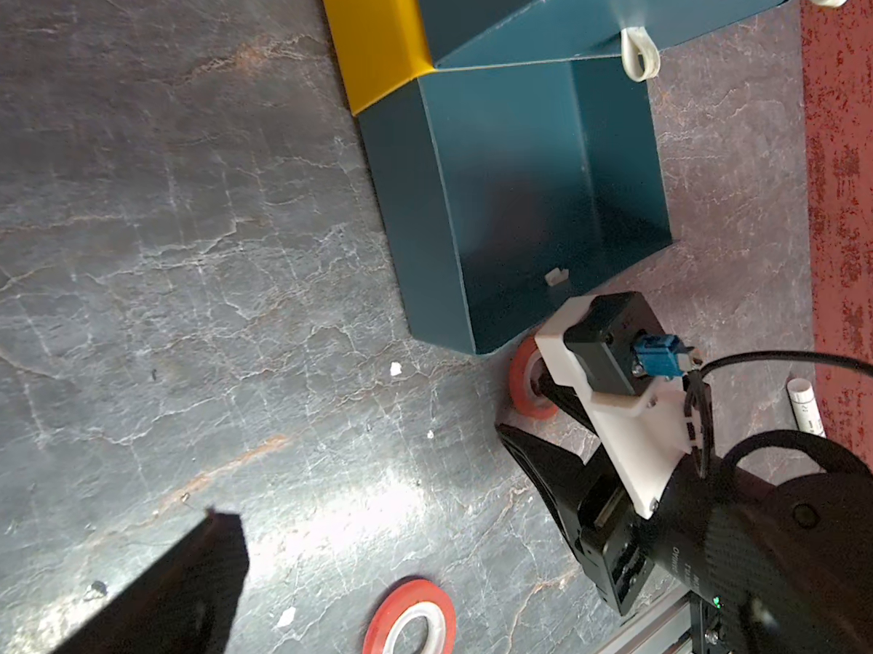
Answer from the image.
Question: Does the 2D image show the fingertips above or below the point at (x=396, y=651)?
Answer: In the 2D image, the fingertips are above the point at (x=396, y=651).

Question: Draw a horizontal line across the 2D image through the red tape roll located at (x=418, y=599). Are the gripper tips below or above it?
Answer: In the 2D image, the gripper tips are above the red tape roll located at (x=418, y=599).

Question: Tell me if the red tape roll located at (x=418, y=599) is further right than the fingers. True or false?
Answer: False

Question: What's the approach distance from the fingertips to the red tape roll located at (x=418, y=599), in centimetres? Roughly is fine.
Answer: I'd say 9 centimetres.

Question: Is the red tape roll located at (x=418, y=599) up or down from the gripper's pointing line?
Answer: It's down.

